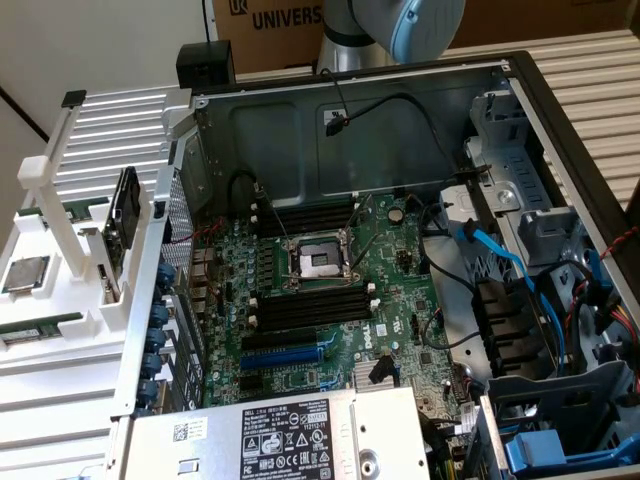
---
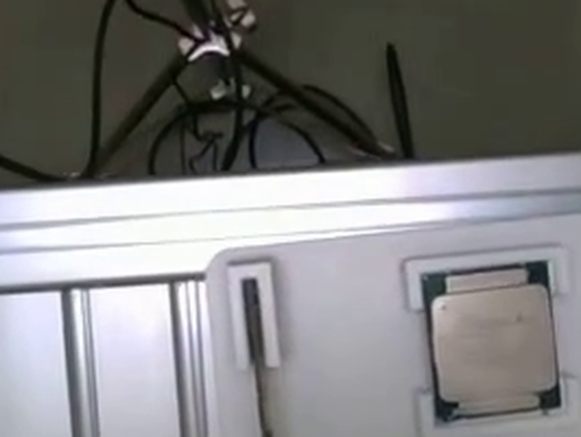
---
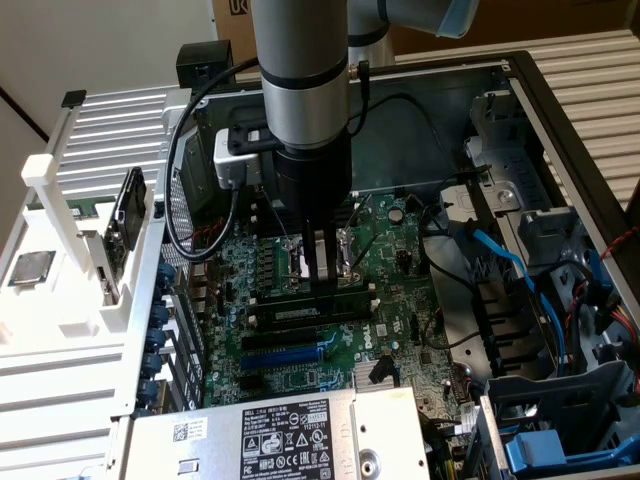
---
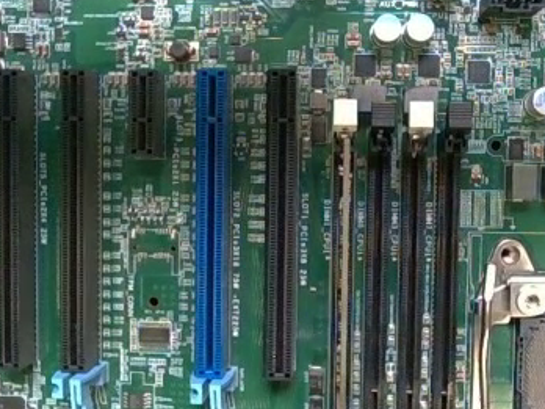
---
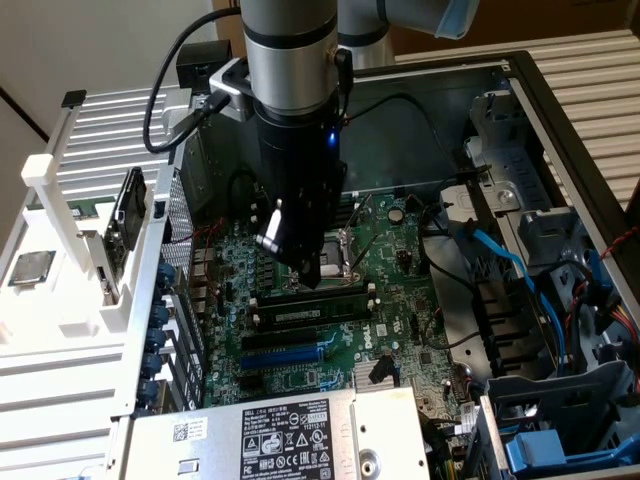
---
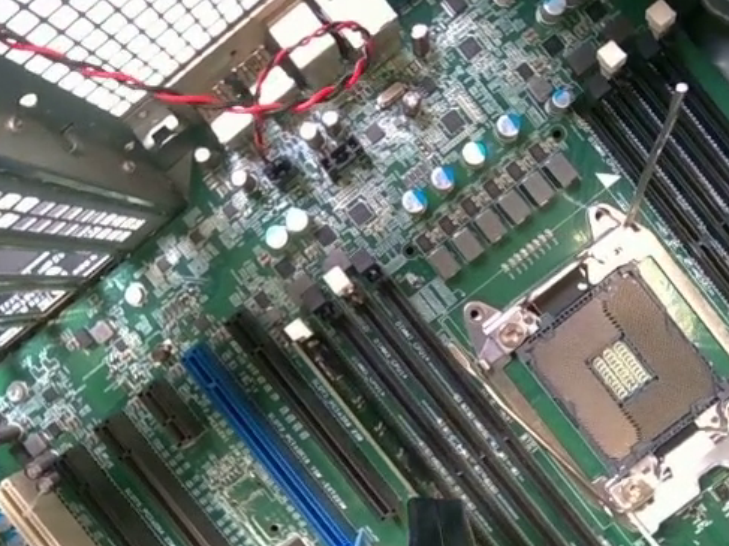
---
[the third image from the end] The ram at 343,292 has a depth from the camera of 18.3 cm.
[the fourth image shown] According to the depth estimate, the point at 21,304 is 19.1 cm from the camera.
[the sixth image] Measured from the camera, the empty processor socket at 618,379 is 20.7 cm away.
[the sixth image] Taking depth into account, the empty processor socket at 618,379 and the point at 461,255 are 7.3 cm apart.
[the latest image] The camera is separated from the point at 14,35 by 13.0 cm.
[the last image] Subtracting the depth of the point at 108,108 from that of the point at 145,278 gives 4.8 cm.
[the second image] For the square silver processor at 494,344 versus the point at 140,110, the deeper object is the point at 140,110.
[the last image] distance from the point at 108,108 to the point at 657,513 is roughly 22.0 cm
